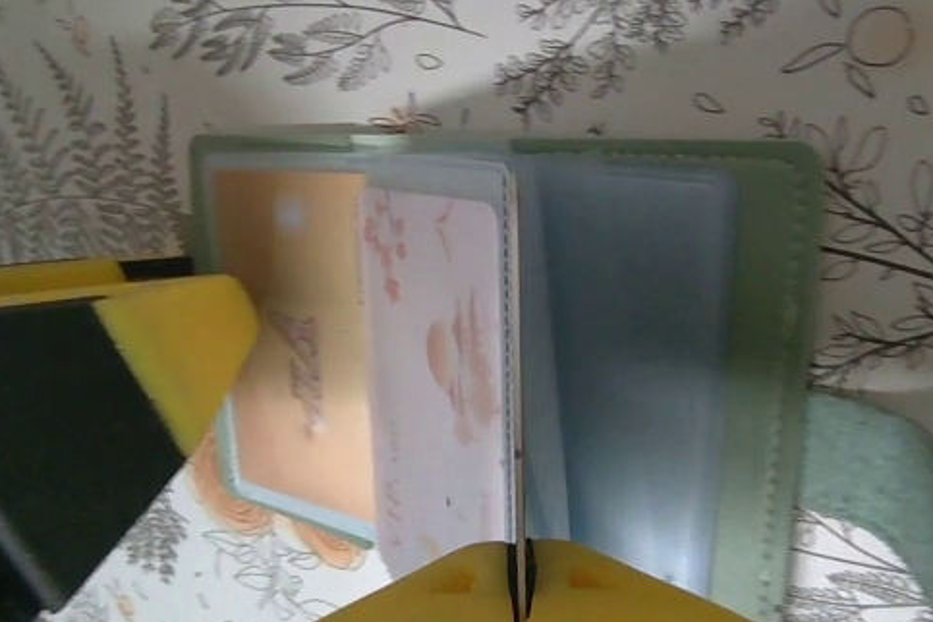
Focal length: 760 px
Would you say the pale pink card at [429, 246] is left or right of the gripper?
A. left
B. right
A.
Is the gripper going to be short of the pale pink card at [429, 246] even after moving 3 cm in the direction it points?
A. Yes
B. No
A.
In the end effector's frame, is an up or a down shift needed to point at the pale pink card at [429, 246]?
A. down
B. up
B.
